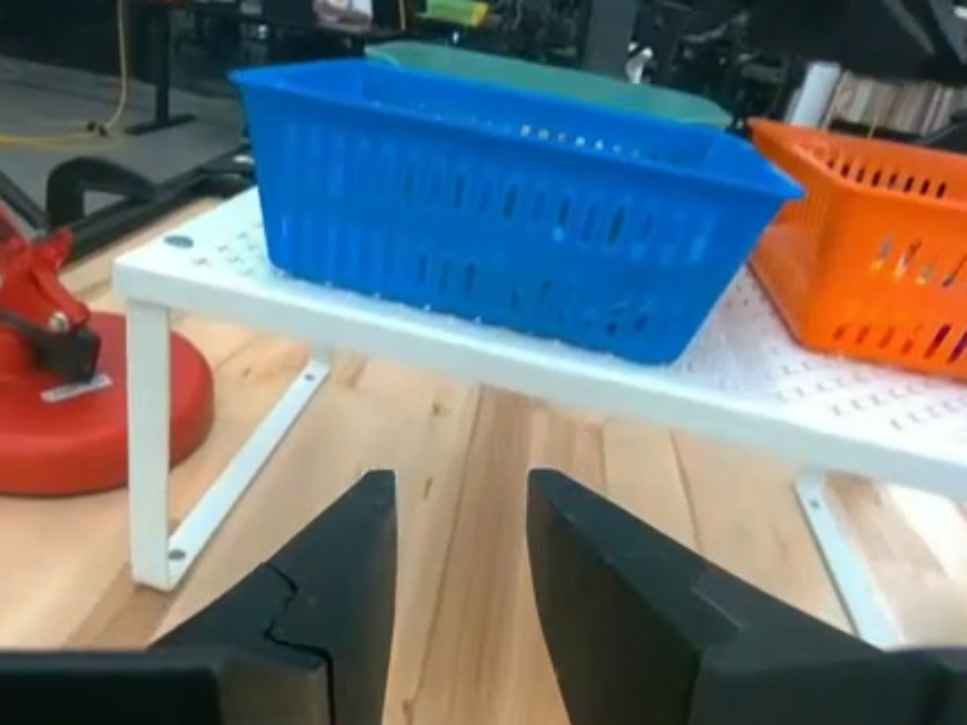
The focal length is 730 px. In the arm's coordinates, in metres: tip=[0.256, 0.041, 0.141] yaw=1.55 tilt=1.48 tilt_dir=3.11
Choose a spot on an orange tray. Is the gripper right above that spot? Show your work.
Orange tray: pixel (936, 265)
Spot straight below the gripper: below the image
Gap right in the image: about 0.148 m
Gap up in the image: about 0.119 m
Image right, in the arm's axes = (cos(yaw), sin(yaw)) = (cos(1.55), sin(1.55)) = (0.021, 1.000)
Image up, in the arm's axes = (-sin(yaw), cos(yaw)) = (-1.000, 0.021)
Move = gap right * image right + gap up * image up = 0.148 * (0.021, 1.000) + 0.119 * (-1.000, 0.021) = (-0.116, 0.150) m
Goal = tip + move = (0.256, 0.041) + (-0.116, 0.150) = (0.140, 0.191) m
Length of the move = sqrt((-0.116)^2 + 0.150^2) = 0.190 m
Lined up (within 0.02 m)? 0.190 >= 0.02, so no
